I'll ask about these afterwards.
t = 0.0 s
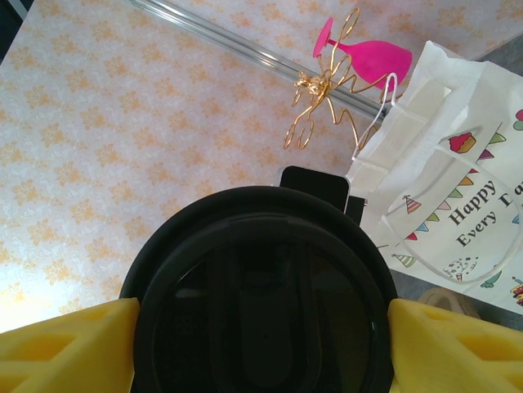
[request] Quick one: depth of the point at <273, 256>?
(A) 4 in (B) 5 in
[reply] (A) 4 in
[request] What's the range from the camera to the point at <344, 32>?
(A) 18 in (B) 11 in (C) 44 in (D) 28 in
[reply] (D) 28 in
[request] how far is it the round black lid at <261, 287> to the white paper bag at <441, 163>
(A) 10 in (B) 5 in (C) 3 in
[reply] (A) 10 in
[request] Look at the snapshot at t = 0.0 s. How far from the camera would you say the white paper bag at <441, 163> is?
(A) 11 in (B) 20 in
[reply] (A) 11 in
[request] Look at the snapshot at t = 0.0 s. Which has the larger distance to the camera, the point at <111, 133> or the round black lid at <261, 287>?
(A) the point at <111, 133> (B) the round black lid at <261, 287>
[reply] (A) the point at <111, 133>
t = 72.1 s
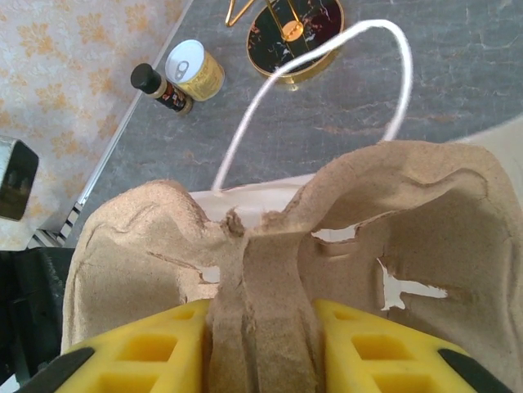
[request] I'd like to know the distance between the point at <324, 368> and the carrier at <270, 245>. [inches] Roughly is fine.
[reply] 1 in
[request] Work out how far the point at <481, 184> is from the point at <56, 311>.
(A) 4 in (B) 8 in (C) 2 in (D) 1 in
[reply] (B) 8 in
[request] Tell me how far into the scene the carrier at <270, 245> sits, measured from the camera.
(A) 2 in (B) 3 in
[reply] (B) 3 in
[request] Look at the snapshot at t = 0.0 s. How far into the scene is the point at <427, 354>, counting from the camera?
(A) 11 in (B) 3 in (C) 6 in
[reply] (B) 3 in
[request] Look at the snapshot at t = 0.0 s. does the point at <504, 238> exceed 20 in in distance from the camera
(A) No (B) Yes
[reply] (A) No
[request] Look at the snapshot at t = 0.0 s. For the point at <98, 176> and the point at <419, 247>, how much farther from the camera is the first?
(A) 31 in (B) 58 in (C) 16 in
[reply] (C) 16 in
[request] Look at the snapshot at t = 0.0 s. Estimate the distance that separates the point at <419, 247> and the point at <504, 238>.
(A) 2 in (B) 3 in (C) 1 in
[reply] (B) 3 in
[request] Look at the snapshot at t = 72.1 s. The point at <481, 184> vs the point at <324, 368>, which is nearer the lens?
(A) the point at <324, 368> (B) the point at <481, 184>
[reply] (A) the point at <324, 368>
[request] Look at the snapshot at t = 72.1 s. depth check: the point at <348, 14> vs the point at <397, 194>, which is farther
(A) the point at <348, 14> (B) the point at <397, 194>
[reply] (A) the point at <348, 14>
